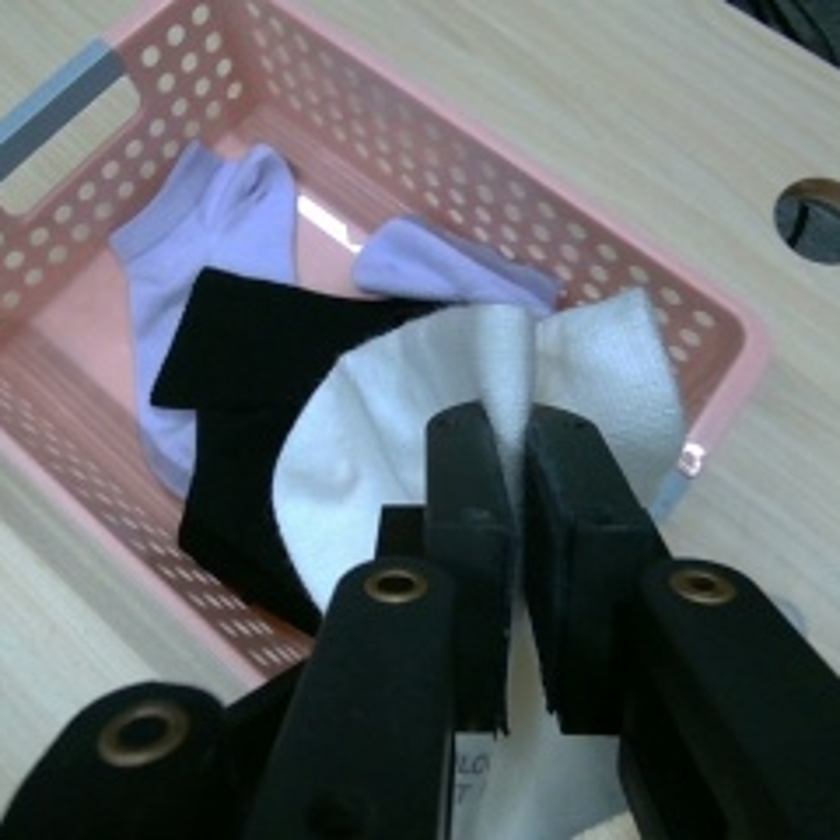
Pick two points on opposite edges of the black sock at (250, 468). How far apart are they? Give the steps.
Actual size ≈ 13.3 cm
Endpoints: (210, 570), (318, 296)
Size in pixels = √((318 - 210)² + (570 - 296)²) = 295 px
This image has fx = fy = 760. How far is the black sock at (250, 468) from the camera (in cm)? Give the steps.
Depth = focal length × actual size / size in pixels = 760 × 13.3 / 295 = 34.3 cm
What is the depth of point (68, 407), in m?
0.355
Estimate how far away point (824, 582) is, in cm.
32.5
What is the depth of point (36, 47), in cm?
42.0
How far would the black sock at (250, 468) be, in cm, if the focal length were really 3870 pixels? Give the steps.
Depth = focal length × actual size / size in pixels = 3870 × 13.3 / 295 = 174.5 cm
